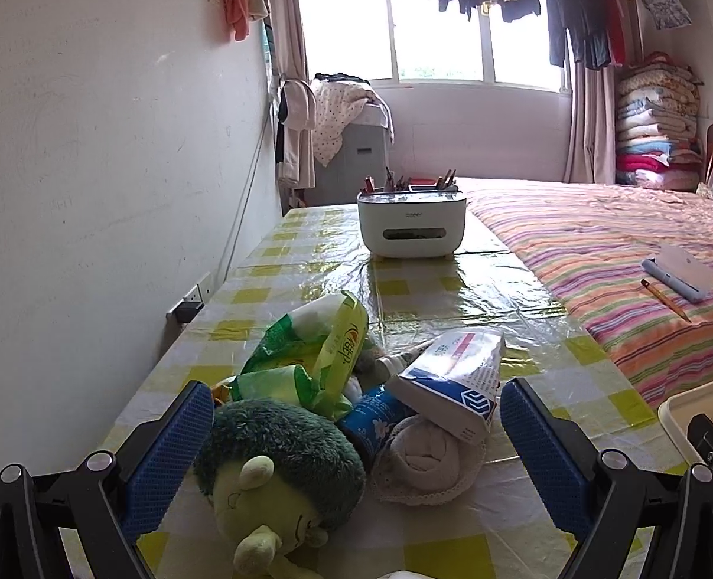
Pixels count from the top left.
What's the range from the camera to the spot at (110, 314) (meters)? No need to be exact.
0.57 m.

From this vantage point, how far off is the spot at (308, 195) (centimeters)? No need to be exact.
223 cm.

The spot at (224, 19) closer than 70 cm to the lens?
No.

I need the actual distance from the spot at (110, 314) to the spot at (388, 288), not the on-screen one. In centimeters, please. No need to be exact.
52 cm.

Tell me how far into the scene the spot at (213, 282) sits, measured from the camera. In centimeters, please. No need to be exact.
104 cm.

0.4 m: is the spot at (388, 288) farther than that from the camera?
Yes.

